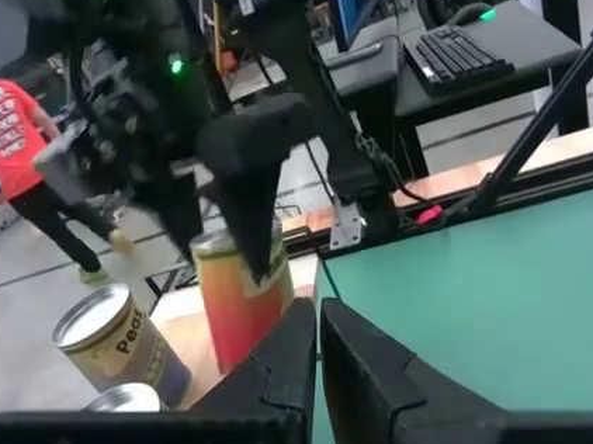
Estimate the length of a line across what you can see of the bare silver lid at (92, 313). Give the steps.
Actual span ≈ 6.7 cm
Edges: (54, 342), (128, 287)
Span in pixels = √((128 − 54)² + (342 − 287)²) = 92 px
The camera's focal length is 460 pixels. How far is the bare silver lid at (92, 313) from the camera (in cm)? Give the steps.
Distance = focal length × actual span ÷ span in pixels = 460 × 6.7 ÷ 92 = 33.5 cm
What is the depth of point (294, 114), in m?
0.237
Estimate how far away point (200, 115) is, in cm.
26.8
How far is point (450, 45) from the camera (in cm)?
108.9
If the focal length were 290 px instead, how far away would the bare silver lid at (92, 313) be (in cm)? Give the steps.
Distance = focal length × actual span ÷ span in pixels = 290 × 6.7 ÷ 92 = 21.1 cm
